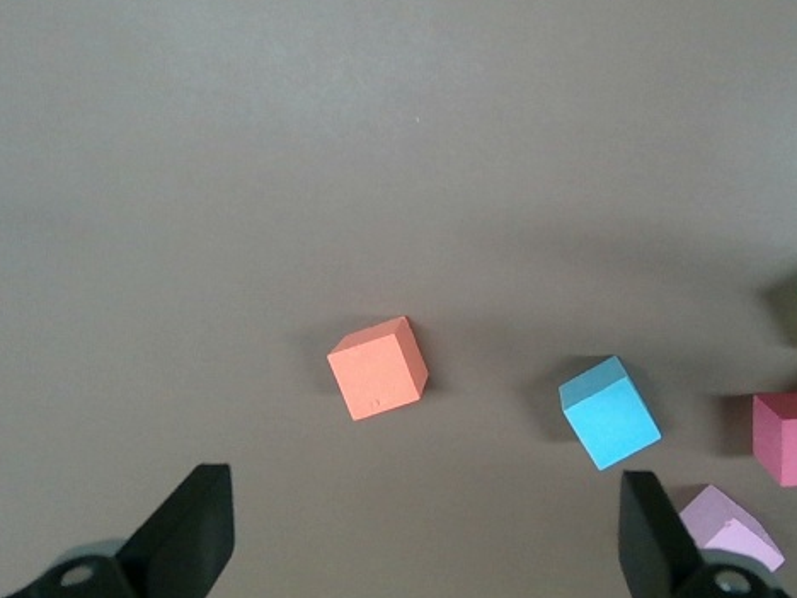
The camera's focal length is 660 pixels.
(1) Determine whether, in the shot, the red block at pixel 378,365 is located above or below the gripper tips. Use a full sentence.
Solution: In the shot, the red block at pixel 378,365 is above the gripper tips.
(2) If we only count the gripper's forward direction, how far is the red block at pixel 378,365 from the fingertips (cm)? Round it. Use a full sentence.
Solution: Measured along the approach axis, the fingertips are short of the red block at pixel 378,365 by 37 cm.
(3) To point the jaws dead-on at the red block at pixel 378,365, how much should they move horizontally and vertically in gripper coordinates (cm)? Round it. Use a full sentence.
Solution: To center the red block at pixel 378,365 on the tool axis, the gripper moves 6 cm left and 6 cm down.
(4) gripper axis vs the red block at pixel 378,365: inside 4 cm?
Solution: No.
